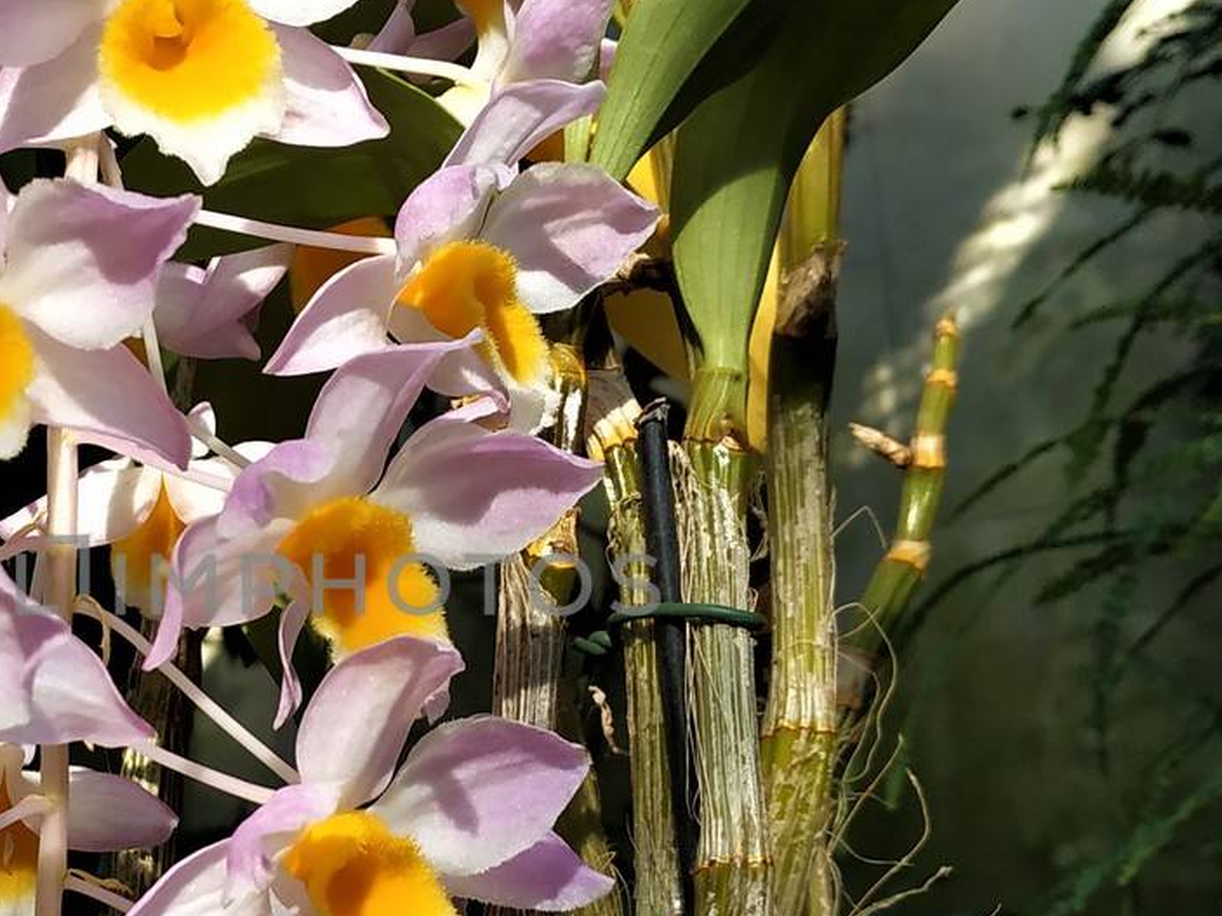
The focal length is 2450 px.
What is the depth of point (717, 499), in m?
0.245
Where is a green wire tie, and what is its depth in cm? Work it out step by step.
Location: (670, 616)
Edges: (574, 635), (763, 616)
Apparent span = sqrt((763 - 574)^2 + (635 - 616)^2) = 190 px
Actual span: about 1.9 cm
Depth = focal length * actual span / apparent span = 2450 * 1.9 / 190 = 24.5 cm
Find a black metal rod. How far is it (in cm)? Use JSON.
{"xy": [671, 643], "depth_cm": 24.2}
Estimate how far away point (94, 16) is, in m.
0.208
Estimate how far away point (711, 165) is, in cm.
24.9
